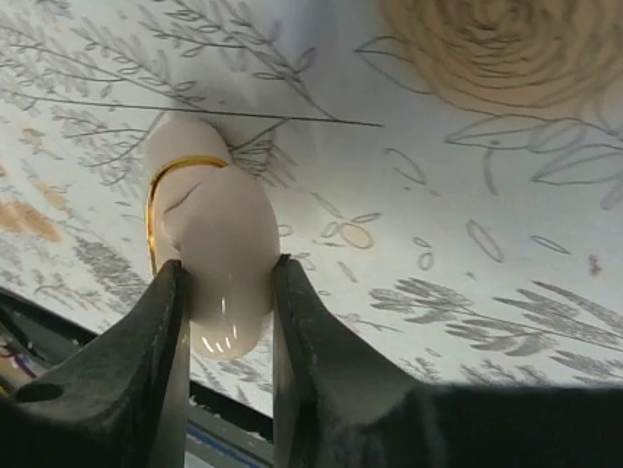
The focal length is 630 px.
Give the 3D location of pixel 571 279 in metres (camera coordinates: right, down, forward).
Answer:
(0.054, 0.009, 0.139)

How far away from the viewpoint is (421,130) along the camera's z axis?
0.416ft

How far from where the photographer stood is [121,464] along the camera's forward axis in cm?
6.8

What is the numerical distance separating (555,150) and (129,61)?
0.337 ft

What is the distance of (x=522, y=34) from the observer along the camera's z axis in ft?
0.33

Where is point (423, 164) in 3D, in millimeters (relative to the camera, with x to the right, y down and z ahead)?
(23, -15, 134)

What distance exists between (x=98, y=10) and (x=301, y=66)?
57 mm

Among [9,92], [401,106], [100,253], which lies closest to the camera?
[401,106]

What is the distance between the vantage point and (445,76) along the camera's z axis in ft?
0.38

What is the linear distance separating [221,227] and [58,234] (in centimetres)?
18.5

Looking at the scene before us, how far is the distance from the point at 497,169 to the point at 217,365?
215 millimetres

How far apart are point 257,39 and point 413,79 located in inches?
1.34

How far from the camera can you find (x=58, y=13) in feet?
0.51

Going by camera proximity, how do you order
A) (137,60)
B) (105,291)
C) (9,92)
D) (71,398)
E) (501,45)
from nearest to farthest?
(71,398) → (501,45) → (137,60) → (9,92) → (105,291)

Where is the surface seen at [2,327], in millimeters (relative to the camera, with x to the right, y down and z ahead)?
(-268, 82, 520)

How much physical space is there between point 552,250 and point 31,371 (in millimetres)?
604

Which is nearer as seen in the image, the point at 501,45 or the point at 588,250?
the point at 501,45

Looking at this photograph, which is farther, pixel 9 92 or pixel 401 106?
pixel 9 92

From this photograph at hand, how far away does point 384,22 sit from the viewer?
11.1 cm

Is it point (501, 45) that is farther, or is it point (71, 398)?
point (501, 45)

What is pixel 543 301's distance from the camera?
14.9 centimetres

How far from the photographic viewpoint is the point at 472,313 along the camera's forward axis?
0.17 meters

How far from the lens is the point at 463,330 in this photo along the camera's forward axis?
175 mm
